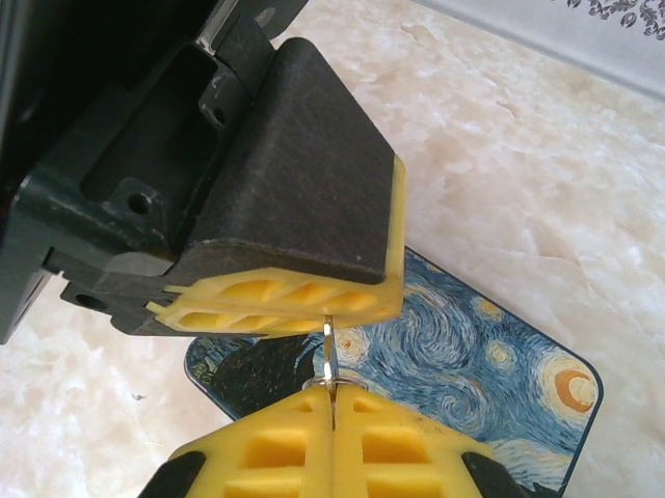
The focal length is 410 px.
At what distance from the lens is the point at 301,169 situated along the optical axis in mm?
71

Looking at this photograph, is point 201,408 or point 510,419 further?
point 201,408

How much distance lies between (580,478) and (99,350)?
0.315 meters

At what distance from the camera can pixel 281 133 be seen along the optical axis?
70 mm

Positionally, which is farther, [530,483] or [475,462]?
[530,483]

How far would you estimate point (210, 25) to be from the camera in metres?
0.072

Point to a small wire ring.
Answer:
(329, 356)

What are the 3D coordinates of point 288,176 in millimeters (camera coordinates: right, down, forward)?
(-7, -13, 68)

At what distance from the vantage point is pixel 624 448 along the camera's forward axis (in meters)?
0.251

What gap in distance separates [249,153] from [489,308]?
0.183 m

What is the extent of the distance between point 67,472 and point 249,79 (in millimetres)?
264

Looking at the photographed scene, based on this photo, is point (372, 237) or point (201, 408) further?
point (201, 408)

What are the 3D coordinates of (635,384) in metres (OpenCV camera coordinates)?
(0.204, 0.088, 0.272)

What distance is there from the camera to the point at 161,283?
68 mm

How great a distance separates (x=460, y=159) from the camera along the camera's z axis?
0.375 m

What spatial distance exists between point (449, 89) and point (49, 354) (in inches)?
16.68

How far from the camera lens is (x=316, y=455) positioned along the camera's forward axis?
0.063m

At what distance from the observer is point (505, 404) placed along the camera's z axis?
0.191 meters
